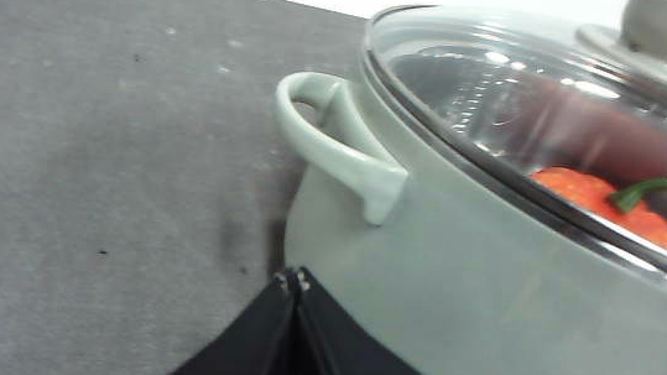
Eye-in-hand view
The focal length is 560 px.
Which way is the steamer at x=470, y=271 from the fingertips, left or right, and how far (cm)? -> right by 5.6
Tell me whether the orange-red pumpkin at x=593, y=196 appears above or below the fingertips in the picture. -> above
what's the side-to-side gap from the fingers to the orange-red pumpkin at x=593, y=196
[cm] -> right by 13.9
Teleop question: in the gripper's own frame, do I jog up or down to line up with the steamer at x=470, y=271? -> down
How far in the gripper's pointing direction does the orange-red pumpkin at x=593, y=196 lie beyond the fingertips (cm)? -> 12.6
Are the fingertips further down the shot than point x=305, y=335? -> no
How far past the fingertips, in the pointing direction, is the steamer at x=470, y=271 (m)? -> 0.042
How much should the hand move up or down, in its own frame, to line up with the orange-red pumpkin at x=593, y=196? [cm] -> down by 3.0
